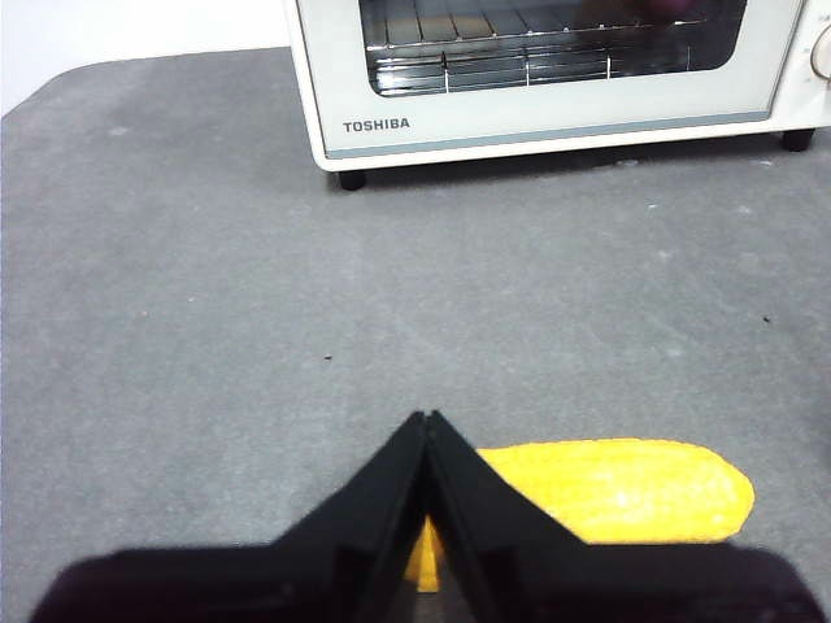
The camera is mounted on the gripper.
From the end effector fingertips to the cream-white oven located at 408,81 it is 0.30 m.
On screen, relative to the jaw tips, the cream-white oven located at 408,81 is higher.
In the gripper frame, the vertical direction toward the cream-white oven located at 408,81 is up.
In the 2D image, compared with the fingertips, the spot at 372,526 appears lower.
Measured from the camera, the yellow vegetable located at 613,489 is 0.17 m away.
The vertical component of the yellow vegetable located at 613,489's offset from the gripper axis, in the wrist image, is 0.04 m down.
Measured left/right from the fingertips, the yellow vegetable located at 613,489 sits 0.05 m right.
